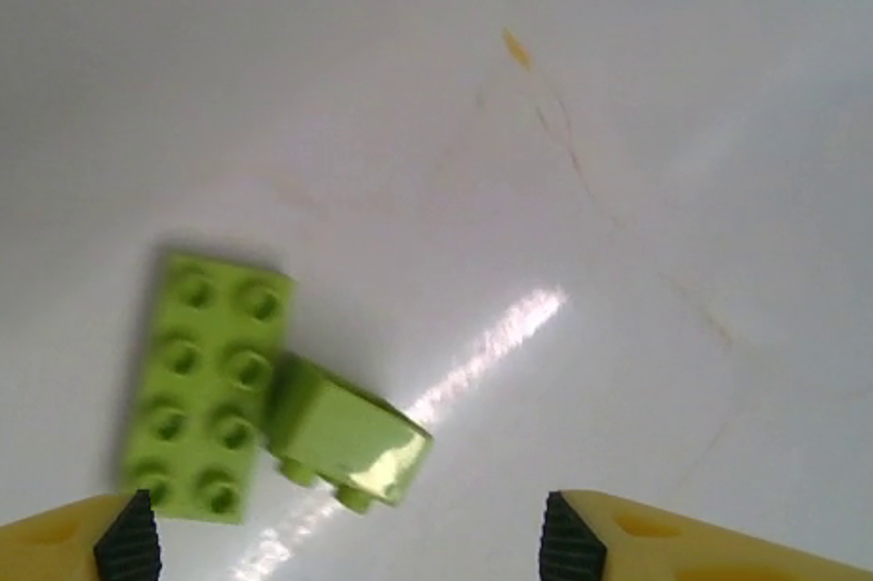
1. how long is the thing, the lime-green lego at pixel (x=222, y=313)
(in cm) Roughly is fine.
~6 centimeters
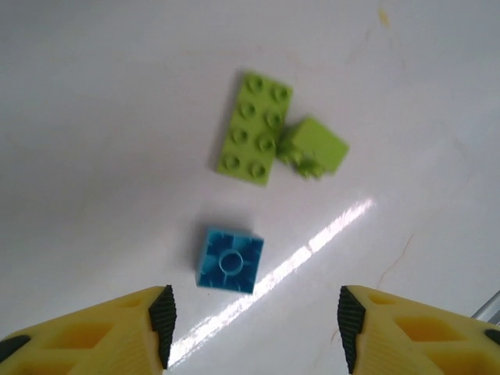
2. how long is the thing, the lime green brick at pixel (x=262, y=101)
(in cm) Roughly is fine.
~6 centimeters
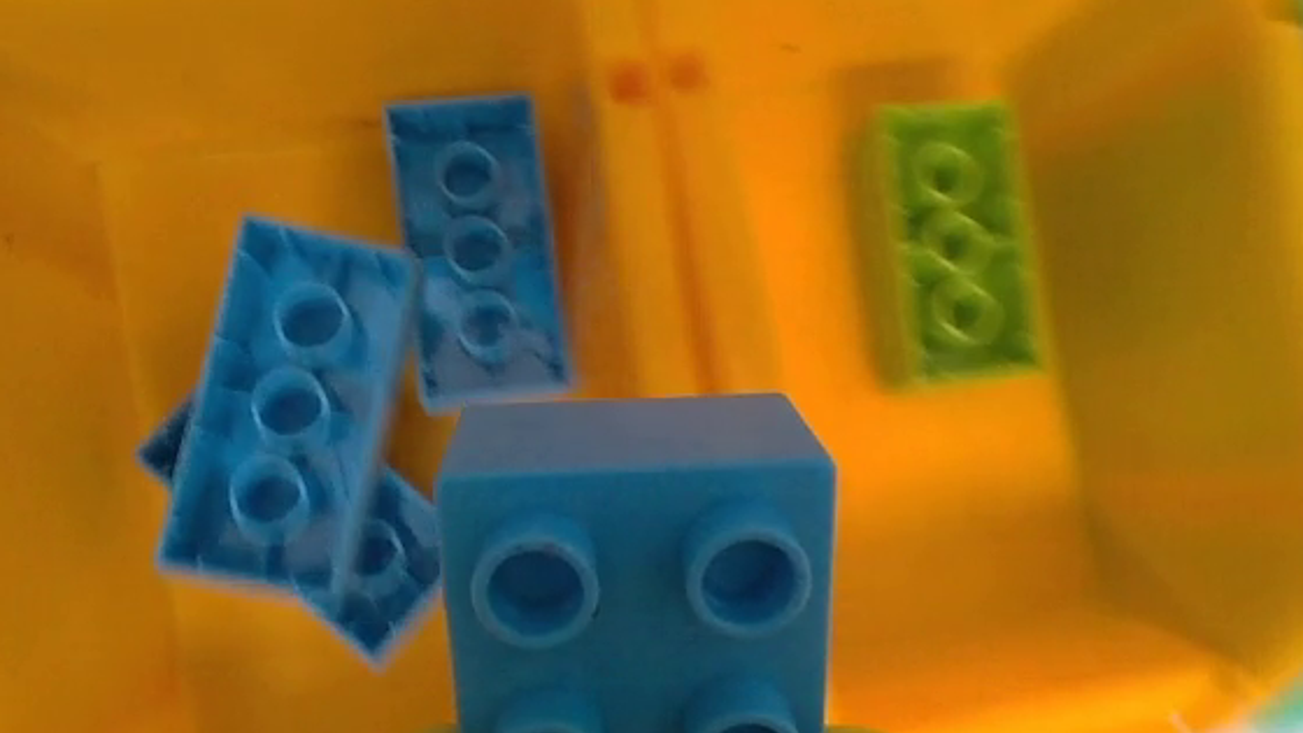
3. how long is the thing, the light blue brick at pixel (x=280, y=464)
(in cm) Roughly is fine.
~6 centimeters
